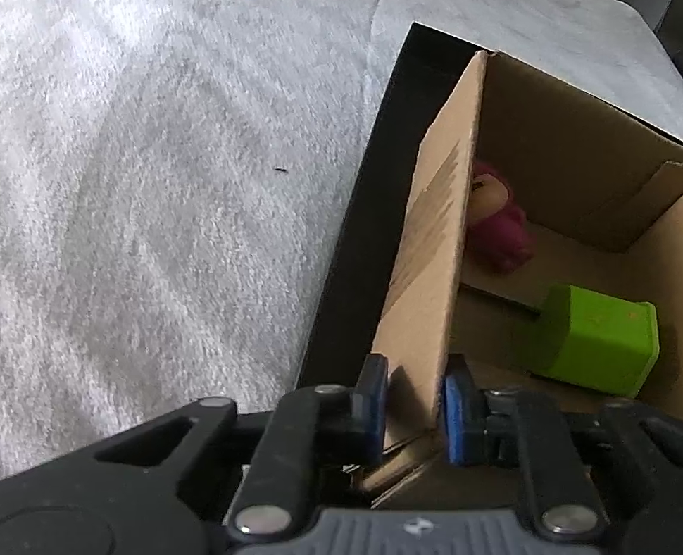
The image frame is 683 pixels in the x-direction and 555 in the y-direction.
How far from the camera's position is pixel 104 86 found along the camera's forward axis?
0.793 ft

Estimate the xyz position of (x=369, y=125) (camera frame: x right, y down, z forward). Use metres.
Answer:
(0.016, -0.096, 0.266)

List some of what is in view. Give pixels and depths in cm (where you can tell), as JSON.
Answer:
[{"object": "green block", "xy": [593, 337], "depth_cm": 15.2}, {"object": "white fluffy cloth", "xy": [107, 122]}]

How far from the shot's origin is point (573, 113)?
0.18 m

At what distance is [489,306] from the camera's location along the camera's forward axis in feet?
0.64

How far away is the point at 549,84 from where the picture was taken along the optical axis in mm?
172

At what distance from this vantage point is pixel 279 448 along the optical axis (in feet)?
0.23

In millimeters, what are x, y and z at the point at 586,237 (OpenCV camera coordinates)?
(138, -21, 220)

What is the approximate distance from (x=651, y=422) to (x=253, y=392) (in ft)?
0.46

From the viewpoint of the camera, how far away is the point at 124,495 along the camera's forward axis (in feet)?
0.18

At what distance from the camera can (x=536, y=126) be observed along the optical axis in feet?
0.62

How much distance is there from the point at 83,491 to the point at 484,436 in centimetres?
7.6

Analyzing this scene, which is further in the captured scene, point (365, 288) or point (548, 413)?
point (365, 288)

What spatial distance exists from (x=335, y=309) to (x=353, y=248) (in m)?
0.03

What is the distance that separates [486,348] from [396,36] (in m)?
0.28

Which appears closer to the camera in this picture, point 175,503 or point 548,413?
point 175,503

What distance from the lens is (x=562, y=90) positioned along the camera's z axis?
172 millimetres

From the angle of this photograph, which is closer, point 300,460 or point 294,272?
point 300,460
